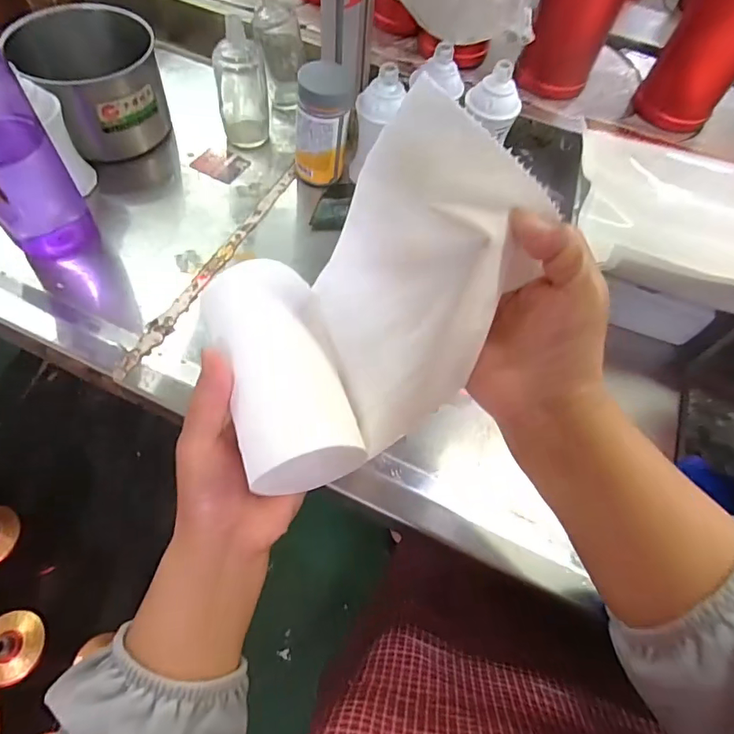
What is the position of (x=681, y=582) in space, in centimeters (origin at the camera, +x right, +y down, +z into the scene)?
(14.4, 9.8, 22.6)

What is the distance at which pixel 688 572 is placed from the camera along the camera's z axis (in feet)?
0.734

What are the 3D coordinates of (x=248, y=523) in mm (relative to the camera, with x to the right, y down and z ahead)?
(-69, 91, 281)

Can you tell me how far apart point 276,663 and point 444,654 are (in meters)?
0.690

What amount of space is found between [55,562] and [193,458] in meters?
0.773

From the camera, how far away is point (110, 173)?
52.7 centimetres

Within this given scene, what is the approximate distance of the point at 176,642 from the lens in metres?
0.261

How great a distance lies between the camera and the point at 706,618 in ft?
0.718

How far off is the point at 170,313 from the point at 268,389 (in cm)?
20.7

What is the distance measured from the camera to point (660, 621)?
0.236 metres

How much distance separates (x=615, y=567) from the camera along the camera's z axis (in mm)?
244

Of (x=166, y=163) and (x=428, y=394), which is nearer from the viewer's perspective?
(x=428, y=394)

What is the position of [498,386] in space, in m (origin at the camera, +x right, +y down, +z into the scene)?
(0.070, 0.010, 0.259)

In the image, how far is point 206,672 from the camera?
0.265 meters

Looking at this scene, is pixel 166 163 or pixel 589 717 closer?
pixel 589 717

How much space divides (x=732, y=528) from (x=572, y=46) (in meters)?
0.539

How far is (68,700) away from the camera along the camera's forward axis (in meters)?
0.244

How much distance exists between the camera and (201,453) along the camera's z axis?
10.37 inches

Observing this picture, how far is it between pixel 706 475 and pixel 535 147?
413mm

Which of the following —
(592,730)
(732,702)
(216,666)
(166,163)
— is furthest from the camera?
(166,163)

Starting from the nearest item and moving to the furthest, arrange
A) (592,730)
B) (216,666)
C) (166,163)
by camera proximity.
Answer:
1. (216,666)
2. (592,730)
3. (166,163)

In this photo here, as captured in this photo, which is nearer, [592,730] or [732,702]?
[732,702]

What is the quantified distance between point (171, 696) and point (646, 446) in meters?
0.275
